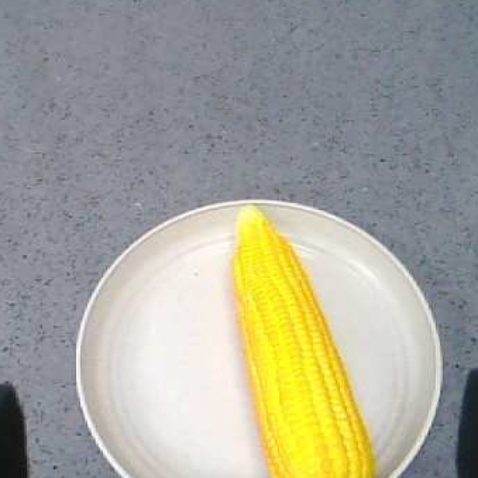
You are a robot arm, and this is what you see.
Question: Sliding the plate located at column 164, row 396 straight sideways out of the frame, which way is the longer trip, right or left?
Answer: right

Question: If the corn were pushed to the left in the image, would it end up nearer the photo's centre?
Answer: yes

